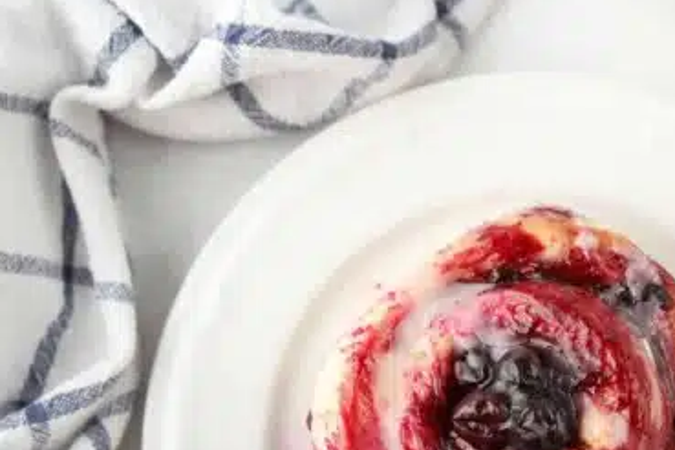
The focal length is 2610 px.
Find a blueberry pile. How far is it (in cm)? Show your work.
Location: (514, 401)
Edges: (454, 379), (577, 421)
Span in pixels = sqrt((577 - 454)^2 + (421 - 379)^2) = 130 px
True span ≈ 3.1 cm
Depth = focal length * true span / span in pixels = 2610 * 3.1 / 130 = 62.2 cm
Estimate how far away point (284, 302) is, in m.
0.691
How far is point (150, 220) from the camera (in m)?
0.714
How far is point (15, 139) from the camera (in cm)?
69.8
